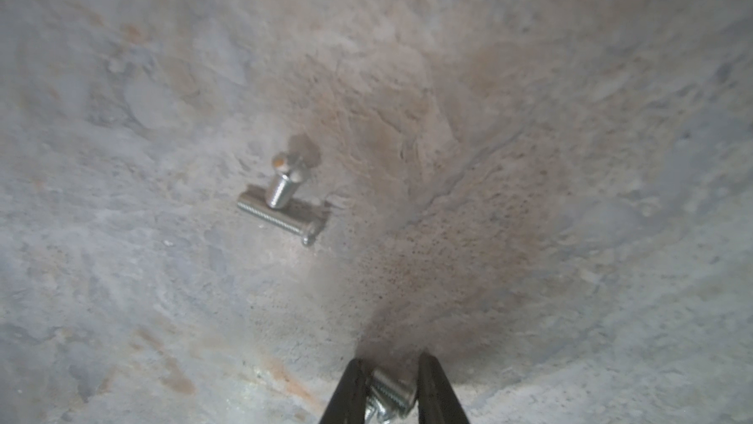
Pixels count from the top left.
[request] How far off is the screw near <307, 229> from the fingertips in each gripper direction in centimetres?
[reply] left 2.2 cm; up 5.0 cm; forward 0.1 cm
